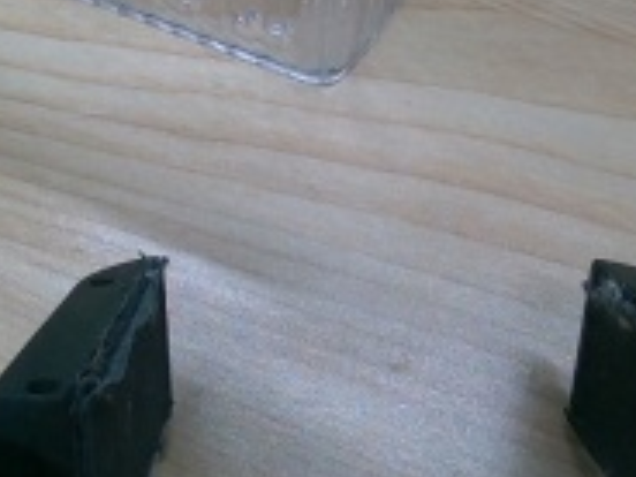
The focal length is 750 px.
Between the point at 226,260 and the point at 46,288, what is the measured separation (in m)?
0.028

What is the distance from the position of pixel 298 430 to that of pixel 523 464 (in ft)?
0.102

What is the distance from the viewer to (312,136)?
0.132m

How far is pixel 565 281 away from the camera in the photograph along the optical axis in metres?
0.117

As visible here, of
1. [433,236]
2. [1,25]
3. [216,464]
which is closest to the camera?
[216,464]

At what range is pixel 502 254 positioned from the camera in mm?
120

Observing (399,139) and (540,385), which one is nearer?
(540,385)

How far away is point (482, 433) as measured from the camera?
103 mm

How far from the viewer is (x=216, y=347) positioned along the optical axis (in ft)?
0.362

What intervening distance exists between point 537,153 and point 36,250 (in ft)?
0.279

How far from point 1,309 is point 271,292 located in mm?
41

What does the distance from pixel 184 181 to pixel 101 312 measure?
5.0 centimetres

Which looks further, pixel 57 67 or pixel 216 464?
pixel 57 67

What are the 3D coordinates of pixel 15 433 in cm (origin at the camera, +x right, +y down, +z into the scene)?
(-2.6, 1.7, 6.4)

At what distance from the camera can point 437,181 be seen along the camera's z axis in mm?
127

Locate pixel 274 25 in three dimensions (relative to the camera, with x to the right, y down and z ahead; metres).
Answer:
(-0.007, -0.036, 0.131)

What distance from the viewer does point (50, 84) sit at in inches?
5.46

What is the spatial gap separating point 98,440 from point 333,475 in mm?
42

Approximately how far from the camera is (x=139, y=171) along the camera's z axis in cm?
12.8

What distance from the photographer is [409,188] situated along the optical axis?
12.6 cm

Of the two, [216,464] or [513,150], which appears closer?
[216,464]

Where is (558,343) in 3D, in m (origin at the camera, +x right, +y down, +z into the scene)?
(0.036, 0.016, 0.111)

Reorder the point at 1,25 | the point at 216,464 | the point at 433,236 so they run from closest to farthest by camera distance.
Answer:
1. the point at 216,464
2. the point at 433,236
3. the point at 1,25
